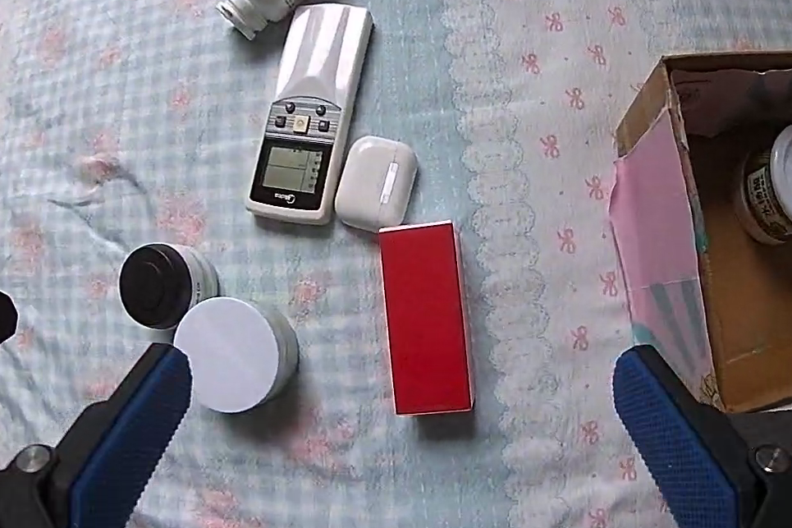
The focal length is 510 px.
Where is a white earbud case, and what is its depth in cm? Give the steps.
Location: (377, 183)
Opposite edges: (364, 230), (387, 139)
Size in pixels = √((387 − 364)² + (230 − 139)²) = 94 px
Real size ≈ 5.8 cm
Distance = focal length × real size ÷ size in pixels = 510 × 5.8 ÷ 94 = 31.5 cm
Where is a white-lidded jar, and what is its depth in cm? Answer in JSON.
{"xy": [237, 365], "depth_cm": 27.0}
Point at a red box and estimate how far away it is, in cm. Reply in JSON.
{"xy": [426, 319], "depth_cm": 26.6}
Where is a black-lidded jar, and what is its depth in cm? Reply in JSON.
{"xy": [159, 285], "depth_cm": 28.1}
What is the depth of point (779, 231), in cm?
24.9
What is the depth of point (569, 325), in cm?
29.2
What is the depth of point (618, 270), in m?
0.297
